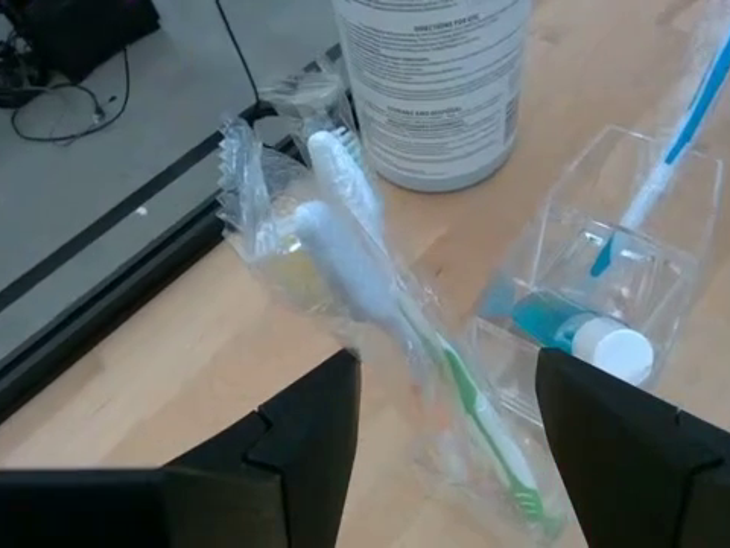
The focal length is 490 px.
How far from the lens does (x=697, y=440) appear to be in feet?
0.202

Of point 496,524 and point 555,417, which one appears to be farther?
point 496,524

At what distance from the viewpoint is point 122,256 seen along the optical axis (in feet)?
4.912

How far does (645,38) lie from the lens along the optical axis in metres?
0.373

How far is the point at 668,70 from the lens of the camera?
351 mm

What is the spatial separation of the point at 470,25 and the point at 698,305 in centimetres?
18.9

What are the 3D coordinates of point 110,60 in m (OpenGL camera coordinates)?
(-1.041, 0.877, -2.095)

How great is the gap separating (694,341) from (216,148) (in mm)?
1657

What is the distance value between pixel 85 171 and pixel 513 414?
1.859 m

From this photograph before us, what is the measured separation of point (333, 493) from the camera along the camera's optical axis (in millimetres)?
83

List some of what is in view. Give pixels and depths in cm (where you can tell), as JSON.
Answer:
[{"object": "toothpaste tube", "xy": [564, 326], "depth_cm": 20.3}, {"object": "wrapped green-handled toothbrush", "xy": [368, 245]}]

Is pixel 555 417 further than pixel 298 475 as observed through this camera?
Yes

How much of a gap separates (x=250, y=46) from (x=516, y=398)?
2073 millimetres

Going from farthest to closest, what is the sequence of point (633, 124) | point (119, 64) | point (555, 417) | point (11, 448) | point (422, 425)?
1. point (119, 64)
2. point (633, 124)
3. point (11, 448)
4. point (422, 425)
5. point (555, 417)

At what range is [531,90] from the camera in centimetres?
36.3

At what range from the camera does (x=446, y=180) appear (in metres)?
0.312

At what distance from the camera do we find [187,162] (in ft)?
5.498

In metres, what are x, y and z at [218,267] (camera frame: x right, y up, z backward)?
(-0.094, 0.004, -0.325)
